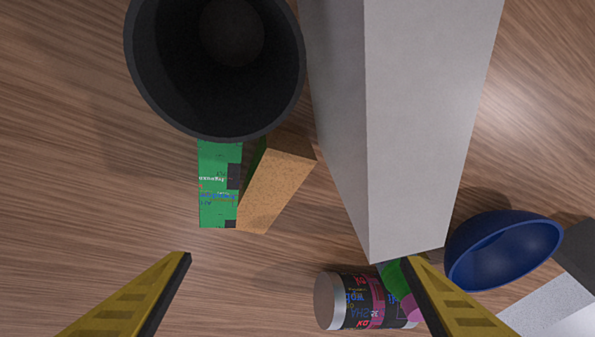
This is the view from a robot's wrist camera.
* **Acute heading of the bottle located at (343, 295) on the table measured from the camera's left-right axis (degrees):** 17 deg
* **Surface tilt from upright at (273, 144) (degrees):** 0 deg
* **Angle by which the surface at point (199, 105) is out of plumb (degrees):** 7 deg
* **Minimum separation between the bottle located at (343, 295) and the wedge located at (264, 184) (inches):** 4.0 in
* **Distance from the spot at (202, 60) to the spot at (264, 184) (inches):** 4.1 in
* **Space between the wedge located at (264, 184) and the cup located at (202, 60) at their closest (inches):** 1.7 in
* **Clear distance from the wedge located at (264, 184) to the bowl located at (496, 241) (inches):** 8.3 in
